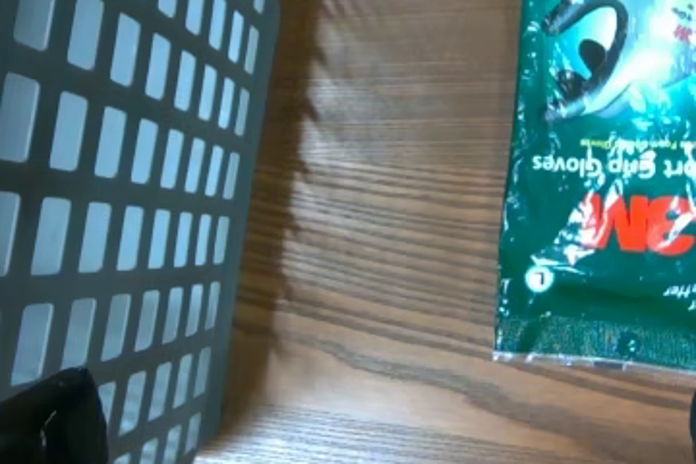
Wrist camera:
In the camera view, is neither 'the gripper is right of the packet at (640, 215)' nor 'the packet at (640, 215) is left of the gripper' false?
Options: yes | no
no
If a printed copy of the photo were rotated by 180 degrees once, where would the grey basket at (29, 80) be, right or left?
Options: left | right
right
Would nudging the camera leftward bring the grey basket at (29, 80) closer to the middle of the view?
Options: no | yes
yes
